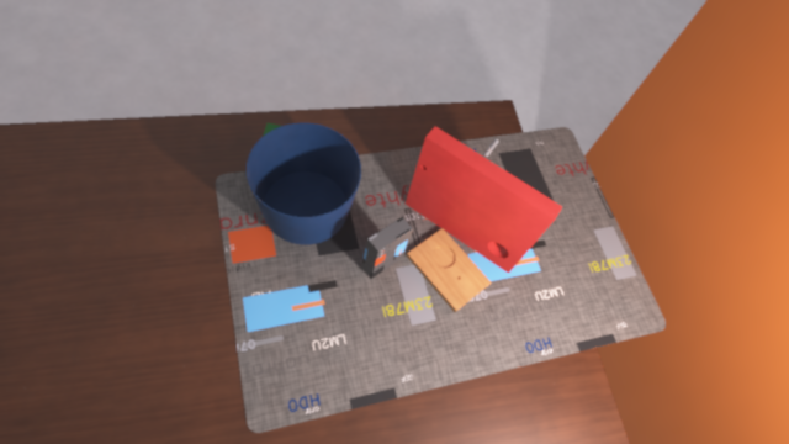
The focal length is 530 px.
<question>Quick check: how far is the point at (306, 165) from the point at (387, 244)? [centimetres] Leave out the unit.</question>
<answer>24.6</answer>
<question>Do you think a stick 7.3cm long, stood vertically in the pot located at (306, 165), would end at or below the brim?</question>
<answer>yep</answer>
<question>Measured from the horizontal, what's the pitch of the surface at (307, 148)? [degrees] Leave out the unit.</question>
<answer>83</answer>
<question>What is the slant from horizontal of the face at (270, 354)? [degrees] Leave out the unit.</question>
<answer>0</answer>
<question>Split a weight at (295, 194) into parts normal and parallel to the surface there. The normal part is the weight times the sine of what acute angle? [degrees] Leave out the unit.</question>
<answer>90</answer>
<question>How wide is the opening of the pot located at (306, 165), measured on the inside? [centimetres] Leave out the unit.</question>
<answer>16.8</answer>
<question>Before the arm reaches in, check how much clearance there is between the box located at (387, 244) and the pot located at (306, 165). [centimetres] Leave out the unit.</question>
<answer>6.0</answer>
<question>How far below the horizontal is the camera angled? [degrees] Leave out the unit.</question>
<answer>61</answer>
